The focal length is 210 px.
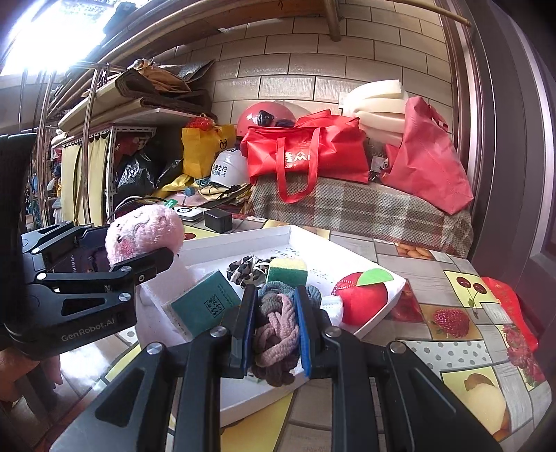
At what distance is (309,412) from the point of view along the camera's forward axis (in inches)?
5.07

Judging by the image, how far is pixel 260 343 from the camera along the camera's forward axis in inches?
3.39

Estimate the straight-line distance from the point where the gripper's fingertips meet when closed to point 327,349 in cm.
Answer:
6.2

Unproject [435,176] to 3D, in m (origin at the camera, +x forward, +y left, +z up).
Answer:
(0.456, -0.443, 0.164)

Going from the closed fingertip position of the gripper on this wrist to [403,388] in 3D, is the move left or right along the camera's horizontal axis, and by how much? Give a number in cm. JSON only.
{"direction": "right", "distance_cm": 3.7}

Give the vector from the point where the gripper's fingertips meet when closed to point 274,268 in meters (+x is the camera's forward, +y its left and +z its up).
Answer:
(0.098, 0.003, 0.001)

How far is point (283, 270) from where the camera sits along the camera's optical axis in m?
0.225

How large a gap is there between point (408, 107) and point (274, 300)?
667 millimetres

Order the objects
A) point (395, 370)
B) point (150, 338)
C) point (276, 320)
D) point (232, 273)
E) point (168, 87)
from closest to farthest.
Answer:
point (395, 370)
point (276, 320)
point (150, 338)
point (232, 273)
point (168, 87)

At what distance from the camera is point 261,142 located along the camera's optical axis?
64.8 centimetres

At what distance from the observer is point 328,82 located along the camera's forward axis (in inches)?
30.81

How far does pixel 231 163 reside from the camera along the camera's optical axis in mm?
796

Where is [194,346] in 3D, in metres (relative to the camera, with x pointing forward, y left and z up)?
(0.066, 0.029, -0.040)

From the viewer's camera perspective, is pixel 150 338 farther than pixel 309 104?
No

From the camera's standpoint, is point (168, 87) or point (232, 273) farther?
point (168, 87)

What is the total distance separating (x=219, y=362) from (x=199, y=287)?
0.449 ft

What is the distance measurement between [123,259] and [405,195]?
64.0 cm

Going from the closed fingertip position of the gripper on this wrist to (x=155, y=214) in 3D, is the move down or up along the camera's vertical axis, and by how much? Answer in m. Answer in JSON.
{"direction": "up", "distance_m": 0.053}

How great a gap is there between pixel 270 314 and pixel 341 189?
56.4cm

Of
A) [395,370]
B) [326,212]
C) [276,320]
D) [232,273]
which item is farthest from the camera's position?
[326,212]

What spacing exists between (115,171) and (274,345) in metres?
1.144

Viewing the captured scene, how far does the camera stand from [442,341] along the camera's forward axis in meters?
0.188

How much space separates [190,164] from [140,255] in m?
0.821

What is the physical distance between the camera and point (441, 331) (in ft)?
0.664

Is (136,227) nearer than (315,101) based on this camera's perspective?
Yes

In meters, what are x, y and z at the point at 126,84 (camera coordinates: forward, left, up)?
(0.486, 0.543, 0.548)

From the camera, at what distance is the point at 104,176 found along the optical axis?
786 mm
